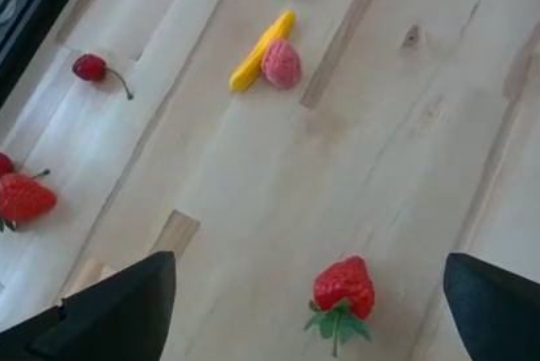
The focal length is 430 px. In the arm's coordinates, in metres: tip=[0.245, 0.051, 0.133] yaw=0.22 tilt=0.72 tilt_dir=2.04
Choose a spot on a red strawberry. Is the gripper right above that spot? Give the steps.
Red strawberry: at (345, 290)
Where the gripper would land: (341, 309)
Error right in the picture: about 0.002 m
Error up in the picture: about 0.010 m
Picture right, in the arm's axes = (cos(yaw), sin(yaw)) = (cos(0.22), sin(0.22)) = (0.976, 0.218)
Picture up, in the arm's axes = (-sin(yaw), cos(yaw)) = (-0.218, 0.976)
Move = error right * picture right + error up * picture up = 0.002 * (0.976, 0.218) + 0.010 * (-0.218, 0.976) = (0.000, 0.010) m
Target = tip + move = (0.245, 0.051) + (0.000, 0.010) = (0.245, 0.061) m
Distance to move = sqrt(0.000^2 + 0.010^2) = 0.010 m
Lined up (within 0.02 m)? 0.010 < 0.02, so yes
